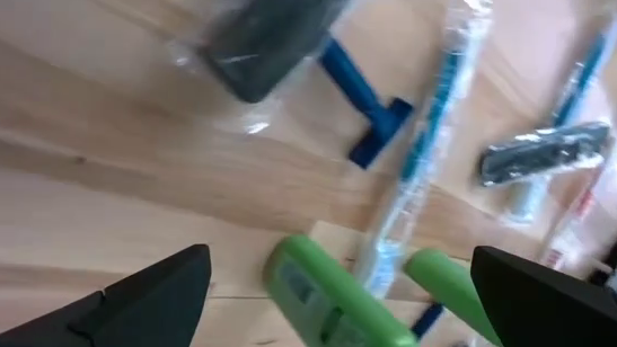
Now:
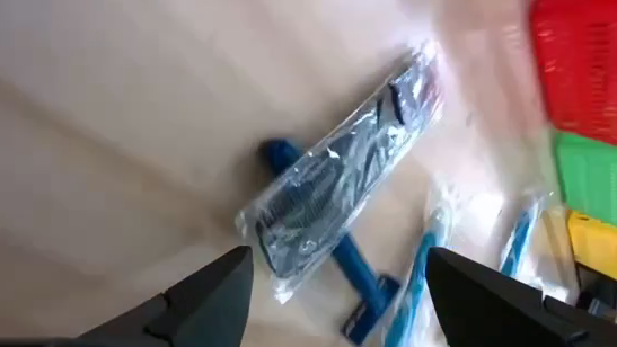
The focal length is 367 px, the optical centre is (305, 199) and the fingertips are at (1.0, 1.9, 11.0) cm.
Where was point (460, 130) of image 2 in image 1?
out of view
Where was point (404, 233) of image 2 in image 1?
[419, 52]
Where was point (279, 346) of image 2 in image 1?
[280, 162]
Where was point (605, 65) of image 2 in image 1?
out of view
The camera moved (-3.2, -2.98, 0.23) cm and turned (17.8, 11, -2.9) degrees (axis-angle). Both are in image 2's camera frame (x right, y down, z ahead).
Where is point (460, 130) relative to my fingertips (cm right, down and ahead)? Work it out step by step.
In image 1: out of view, so can't triangulate
Estimated depth ≈ 21.9 cm
Right of the camera = (x − centre x) × depth / focal length = (460 − 305) × 21.9 / 367 = 9.2 cm
Down from the camera = (y − centre y) × depth / focal length = (130 − 199) × 21.9 / 367 = -4.1 cm
From the fingertips = (right, down, depth) − fingertips = (9.2, -4.1, 21.9) − (1.0, 1.9, 11.0) = (8.2, -6.0, 10.9) cm
Would closing now pinch that exact spot? no
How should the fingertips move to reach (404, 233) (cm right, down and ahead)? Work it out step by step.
In image 1: (419, 52)
Lens distortion: small
Corrected for the turn = (419, 52) rotated by (-17.8, -11, 2.9) degrees = (344, 180)
Shift in x = 344 − 404 = -60 px
Pixels from centre = 344 − 305 = 39 px
Depth = (focal length × move right − pixels from centre × move ahead) / shift = (367 × (-3.2) − 39 × 0.23) / (-60) = (-1174.4 − 8.97) / (-60) = -1183.37 / (-60) = 19.7 cm
Right of the camera = (x − centre x) × depth / focal length = (404 − 305) × 19.7 / 367 = 5.3 cm
Down from the camera = (y − centre y) × depth / focal length = (233 − 199) × 19.7 / 367 = 1.8 cm
From the fingertips = (right, down, depth) − fingertips = (5.3, 1.8, 19.7) − (1.0, 1.9, 11.0) = (4.3, -0.1, 8.7) cm
Would closing now pinch that exact spot? no
